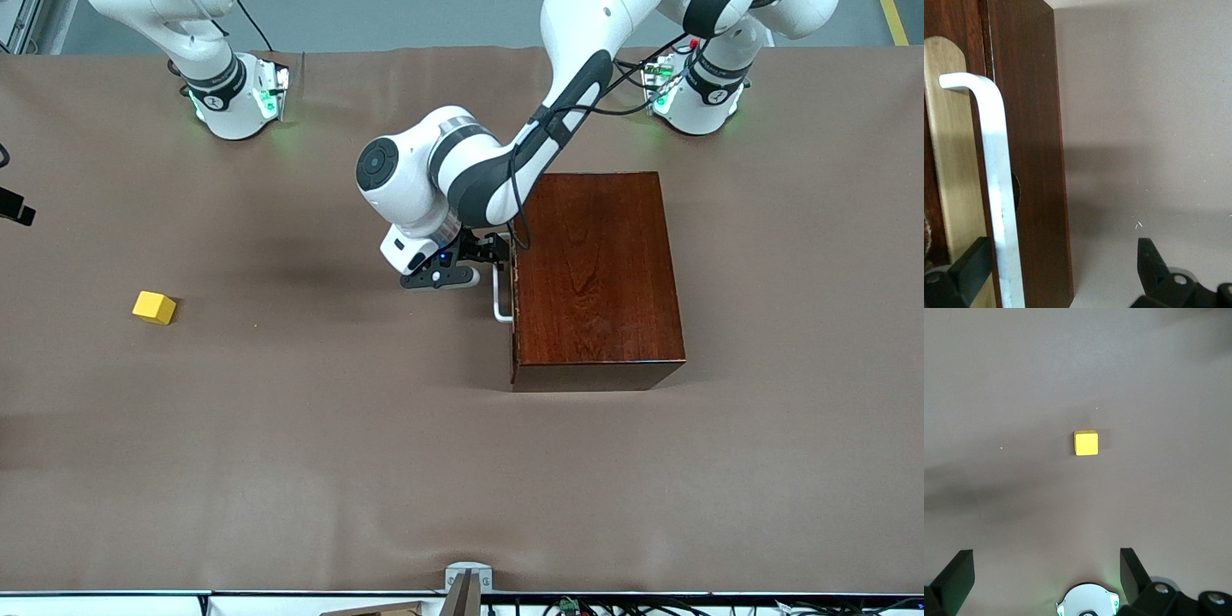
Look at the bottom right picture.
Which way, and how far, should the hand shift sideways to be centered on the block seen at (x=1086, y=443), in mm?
Right: 65 millimetres.
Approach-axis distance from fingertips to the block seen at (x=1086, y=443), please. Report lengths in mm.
401 millimetres.
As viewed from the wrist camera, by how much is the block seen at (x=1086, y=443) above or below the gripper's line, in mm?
Up: 58 millimetres.
